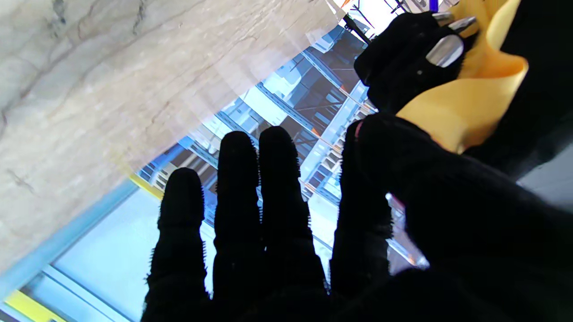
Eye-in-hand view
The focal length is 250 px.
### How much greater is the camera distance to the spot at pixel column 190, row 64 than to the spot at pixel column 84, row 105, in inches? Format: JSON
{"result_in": 3.4}

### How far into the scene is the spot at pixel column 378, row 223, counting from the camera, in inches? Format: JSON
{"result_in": 4.3}

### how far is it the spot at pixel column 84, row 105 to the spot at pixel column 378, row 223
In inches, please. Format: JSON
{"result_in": 9.5}

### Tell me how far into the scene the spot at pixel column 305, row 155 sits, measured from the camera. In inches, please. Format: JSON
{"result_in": 23.6}

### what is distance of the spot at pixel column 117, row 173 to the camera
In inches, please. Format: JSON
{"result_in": 14.5}

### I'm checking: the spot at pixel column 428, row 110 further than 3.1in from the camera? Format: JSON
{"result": true}

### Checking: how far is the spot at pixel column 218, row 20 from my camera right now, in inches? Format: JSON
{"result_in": 10.3}

